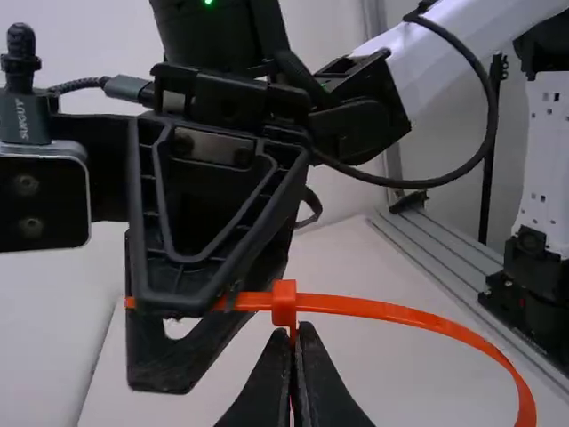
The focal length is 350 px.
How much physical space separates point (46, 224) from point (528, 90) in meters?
0.418

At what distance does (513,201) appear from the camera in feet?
2.910

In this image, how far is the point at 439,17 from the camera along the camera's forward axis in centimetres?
23.8

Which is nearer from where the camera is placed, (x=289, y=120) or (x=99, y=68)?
(x=289, y=120)

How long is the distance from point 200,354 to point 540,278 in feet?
1.436

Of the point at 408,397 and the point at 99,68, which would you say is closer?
the point at 408,397

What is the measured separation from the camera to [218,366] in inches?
23.74

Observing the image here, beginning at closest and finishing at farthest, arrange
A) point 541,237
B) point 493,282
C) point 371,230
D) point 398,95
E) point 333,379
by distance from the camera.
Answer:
point 333,379
point 398,95
point 541,237
point 493,282
point 371,230

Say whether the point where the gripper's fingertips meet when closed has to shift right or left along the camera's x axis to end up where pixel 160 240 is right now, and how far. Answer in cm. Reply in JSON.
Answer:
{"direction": "left", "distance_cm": 3.3}

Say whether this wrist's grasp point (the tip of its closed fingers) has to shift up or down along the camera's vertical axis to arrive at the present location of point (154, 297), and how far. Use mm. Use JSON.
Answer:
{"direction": "up", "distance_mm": 18}

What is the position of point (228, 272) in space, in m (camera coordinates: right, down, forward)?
(-0.016, 0.014, 0.086)

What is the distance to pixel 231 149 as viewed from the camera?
5.14 inches

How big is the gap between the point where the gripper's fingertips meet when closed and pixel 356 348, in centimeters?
52.1

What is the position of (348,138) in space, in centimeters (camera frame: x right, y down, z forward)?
(3.5, -4.9, 21.7)

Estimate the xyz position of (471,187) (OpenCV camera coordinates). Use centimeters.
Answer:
(50.5, -8.3, 97.1)

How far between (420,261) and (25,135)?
686 mm

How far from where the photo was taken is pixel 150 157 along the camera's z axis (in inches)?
4.50

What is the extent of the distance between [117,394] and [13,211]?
1.957ft

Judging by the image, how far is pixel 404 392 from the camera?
0.483m

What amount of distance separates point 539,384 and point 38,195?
57.3cm

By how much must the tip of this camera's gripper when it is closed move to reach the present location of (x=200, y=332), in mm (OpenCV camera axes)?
(-27, -1, 5)

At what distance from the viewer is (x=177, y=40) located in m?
0.192

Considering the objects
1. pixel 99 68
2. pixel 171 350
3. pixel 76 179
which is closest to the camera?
pixel 171 350

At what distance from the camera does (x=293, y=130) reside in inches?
5.60

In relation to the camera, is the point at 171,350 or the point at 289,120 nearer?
the point at 171,350

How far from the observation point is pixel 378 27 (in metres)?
0.767

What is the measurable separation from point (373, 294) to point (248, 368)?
0.272 metres
